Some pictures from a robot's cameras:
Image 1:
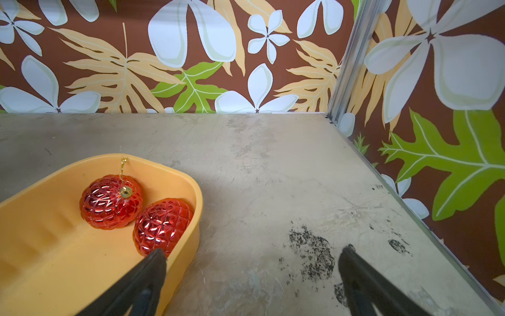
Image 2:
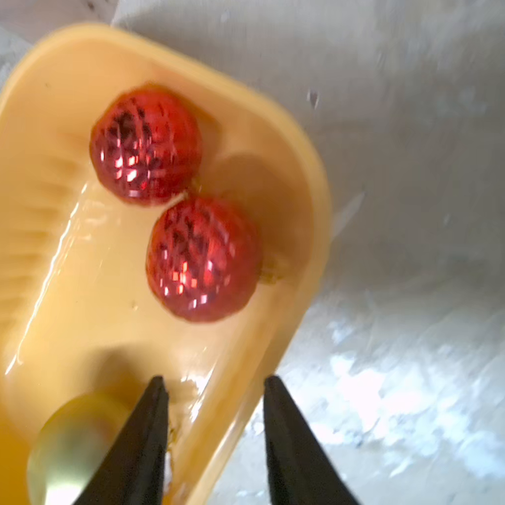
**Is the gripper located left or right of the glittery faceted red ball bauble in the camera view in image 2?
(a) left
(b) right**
b

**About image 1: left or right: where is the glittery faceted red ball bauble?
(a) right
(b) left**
b

